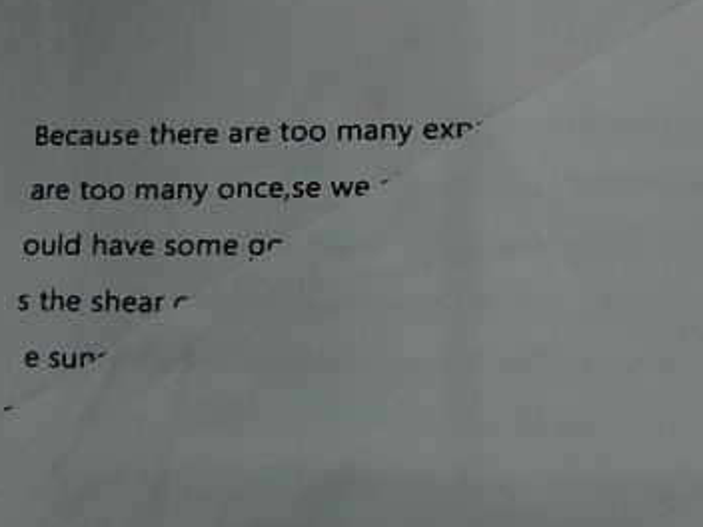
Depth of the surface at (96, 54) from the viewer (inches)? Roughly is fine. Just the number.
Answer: 15
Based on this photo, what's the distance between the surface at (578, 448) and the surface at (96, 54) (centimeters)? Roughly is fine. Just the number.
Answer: 25
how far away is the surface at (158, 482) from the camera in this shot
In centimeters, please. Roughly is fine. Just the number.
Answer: 37
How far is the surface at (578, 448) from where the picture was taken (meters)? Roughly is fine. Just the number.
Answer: 0.34
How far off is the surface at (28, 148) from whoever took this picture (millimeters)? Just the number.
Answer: 395
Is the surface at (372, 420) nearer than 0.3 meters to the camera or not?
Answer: nope
